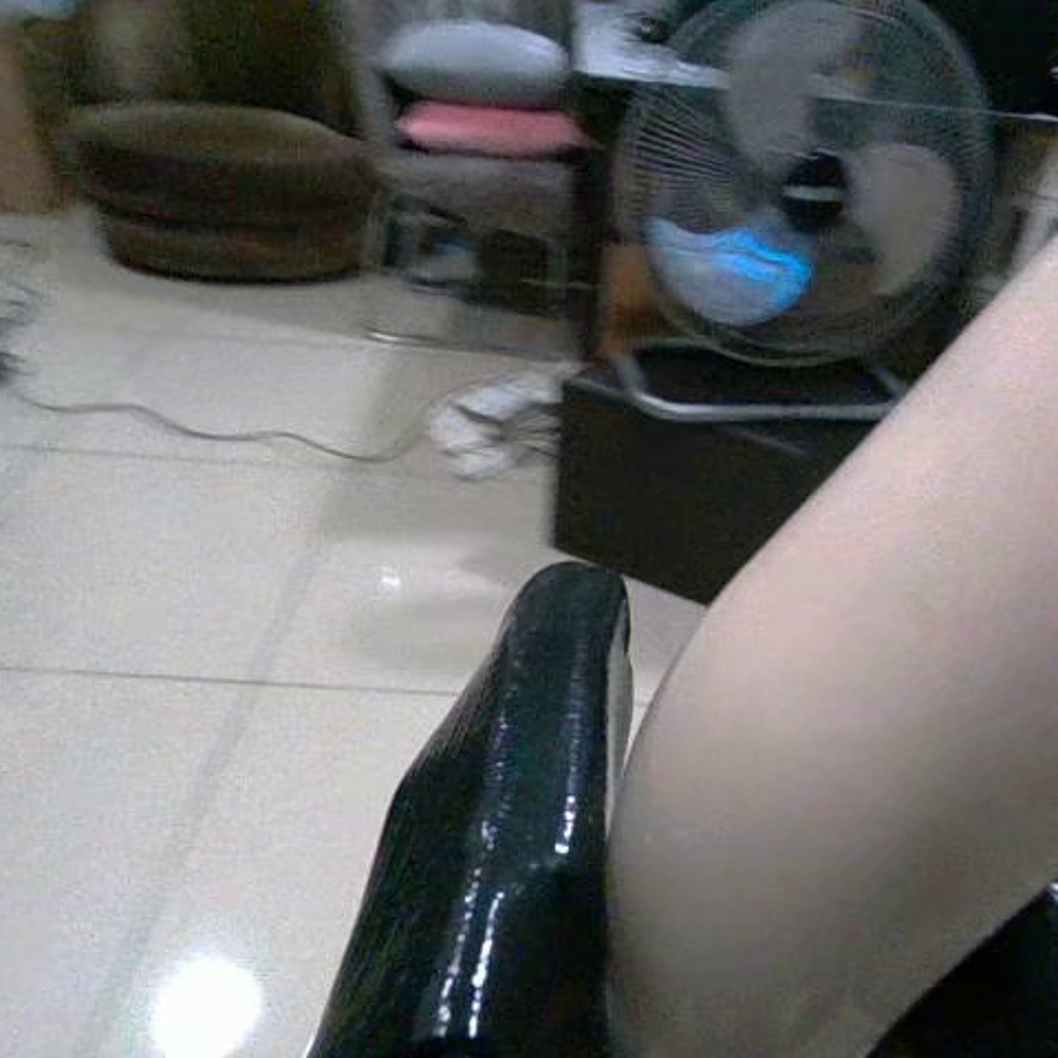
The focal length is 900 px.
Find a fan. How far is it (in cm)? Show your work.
Position in the image: (803, 166)
Edge pixels: (618, 210), (986, 210)
Apparent size = 986 - 618 = 368 px
Physical size ≈ 42.0 cm
Depth = focal length * physical size / apparent size = 900 * 42.0 / 368 = 102.7 cm
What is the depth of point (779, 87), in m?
0.95
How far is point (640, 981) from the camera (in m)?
0.07
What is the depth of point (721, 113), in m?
0.96
